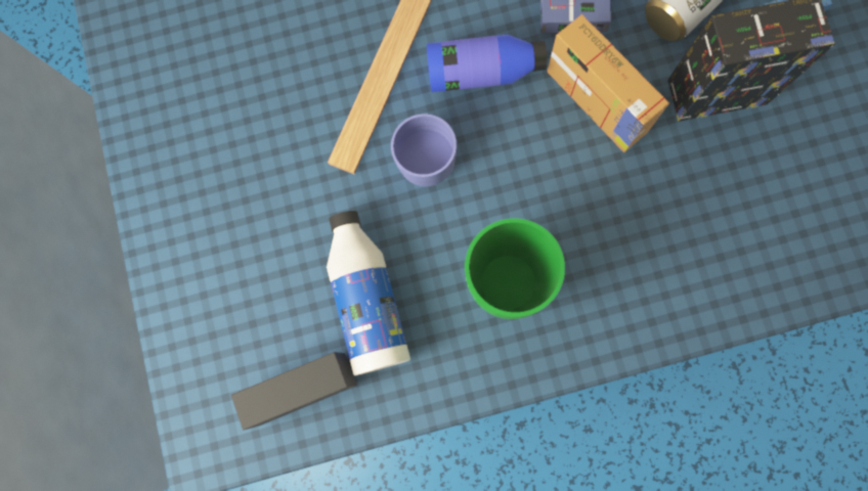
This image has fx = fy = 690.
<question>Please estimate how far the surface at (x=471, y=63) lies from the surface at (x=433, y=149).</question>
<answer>0.10 m</answer>
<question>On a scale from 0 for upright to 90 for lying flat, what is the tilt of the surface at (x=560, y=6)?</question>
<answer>90°</answer>
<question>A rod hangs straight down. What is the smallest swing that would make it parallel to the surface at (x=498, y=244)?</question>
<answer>10°</answer>
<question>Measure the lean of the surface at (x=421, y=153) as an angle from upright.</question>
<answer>90°</answer>
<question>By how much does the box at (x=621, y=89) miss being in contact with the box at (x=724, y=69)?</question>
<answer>0.03 m</answer>
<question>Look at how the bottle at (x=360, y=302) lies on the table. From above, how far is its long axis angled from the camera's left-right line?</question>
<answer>75°</answer>
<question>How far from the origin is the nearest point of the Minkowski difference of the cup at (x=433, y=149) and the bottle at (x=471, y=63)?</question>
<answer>0.03 m</answer>
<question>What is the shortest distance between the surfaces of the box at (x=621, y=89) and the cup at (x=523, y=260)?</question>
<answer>0.14 m</answer>
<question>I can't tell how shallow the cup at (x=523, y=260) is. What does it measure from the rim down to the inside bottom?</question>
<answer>0.11 m</answer>
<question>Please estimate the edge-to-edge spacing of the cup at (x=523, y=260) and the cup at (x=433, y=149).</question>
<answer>0.08 m</answer>
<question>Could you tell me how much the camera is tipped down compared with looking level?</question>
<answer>79°</answer>
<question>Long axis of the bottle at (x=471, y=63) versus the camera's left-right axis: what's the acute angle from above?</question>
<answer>5°</answer>
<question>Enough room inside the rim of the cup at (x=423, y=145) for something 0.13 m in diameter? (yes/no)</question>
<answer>No</answer>
